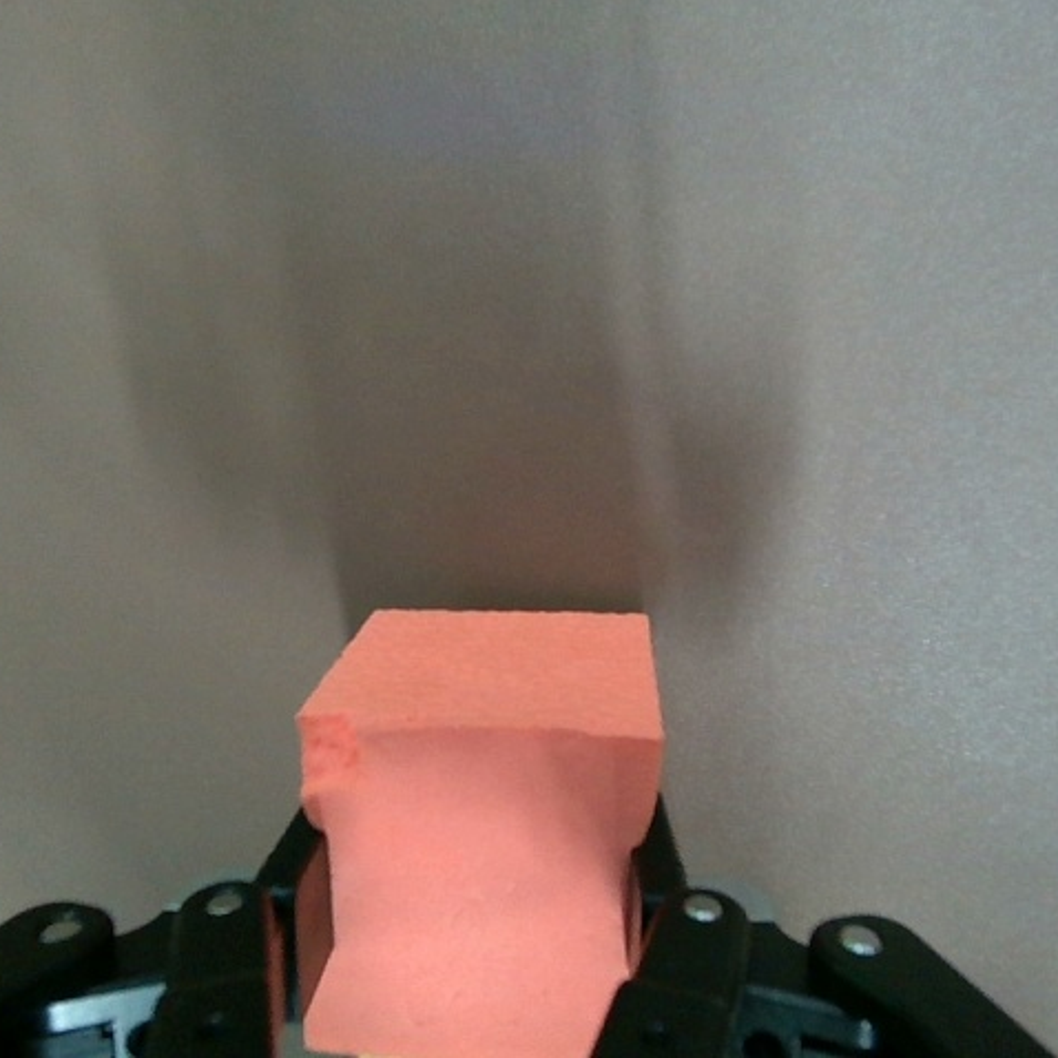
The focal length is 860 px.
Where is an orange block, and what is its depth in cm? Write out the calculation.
Pixel: (481, 747)
Opposite edges: (326, 834), (642, 834)
Size in pixels = 642 - 326 = 316 px
Actual size ≈ 5.1 cm
Distance from the camera = focal length * actual size / size in pixels = 860 * 5.1 / 316 = 13.9 cm
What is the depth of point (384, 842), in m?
0.14
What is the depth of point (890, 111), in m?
0.15
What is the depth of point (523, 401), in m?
0.18
